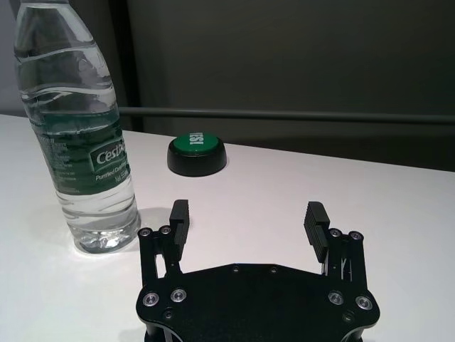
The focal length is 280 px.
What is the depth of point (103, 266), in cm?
24.8
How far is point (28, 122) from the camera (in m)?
0.559
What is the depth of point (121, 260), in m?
0.255
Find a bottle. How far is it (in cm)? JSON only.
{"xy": [82, 136], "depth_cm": 20.2}
